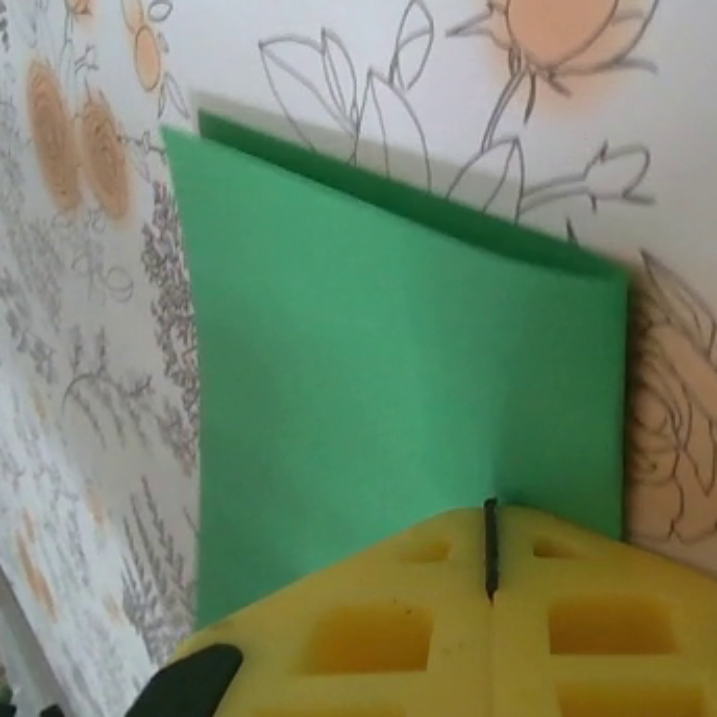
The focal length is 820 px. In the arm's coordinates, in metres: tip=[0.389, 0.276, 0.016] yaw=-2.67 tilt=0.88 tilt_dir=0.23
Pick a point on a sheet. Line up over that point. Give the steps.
Sheet: at (394, 367)
Where the gripper would land: (514, 536)
Offset right in the picture ≈ -0.016 m
Offset up in the picture ≈ 0.018 m
Picture right, in the arm's axes = (cos(yaw), sin(yaw)) = (cos(-2.67), sin(-2.67)) = (-0.891, -0.454)
Picture up, in the arm's axes = (-sin(yaw), cos(yaw)) = (0.454, -0.891)
Move = offset right × picture right + offset up × picture up = -0.016 × (-0.891, -0.454) + 0.018 × (0.454, -0.891) = (0.022, -0.009) m
New position = tip + move = (0.389, 0.276) + (0.022, -0.009) = (0.411, 0.267) m
Length of the move = √(0.022² + (-0.009)²) = 0.024 m
Lined up to begin with (within 0.02 m)? 0.024 ≥ 0.02, so no
